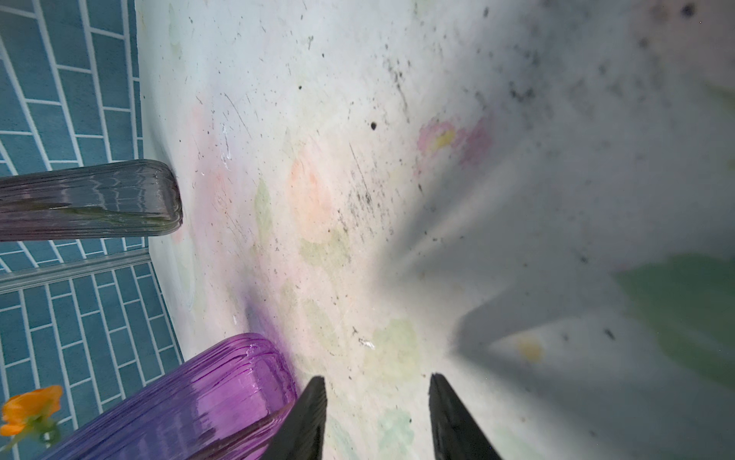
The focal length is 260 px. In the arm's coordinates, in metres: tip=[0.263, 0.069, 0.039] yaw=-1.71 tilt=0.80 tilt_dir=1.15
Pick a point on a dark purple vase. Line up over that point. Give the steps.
Dark purple vase: at (241, 379)
Going straight down, the gripper lands at: (420, 344)
Offset right in the picture ≈ -0.152 m
Offset up in the picture ≈ -0.094 m
Picture right, in the arm's axes = (cos(yaw), sin(yaw)) = (cos(-1.71), sin(-1.71)) = (-0.139, -0.990)
Picture up, in the arm's axes = (-sin(yaw), cos(yaw)) = (0.990, -0.139)
Move = offset right · picture right + offset up · picture up = -0.152 · (-0.139, -0.990) + (-0.094) · (0.990, -0.139) = (-0.072, 0.164) m
Target = tip + move = (0.263, 0.069) + (-0.072, 0.164) = (0.191, 0.233) m
Length of the move = √((-0.072)² + 0.164²) = 0.179 m
Lined up to begin with (within 0.02 m)? 0.179 ≥ 0.02, so no
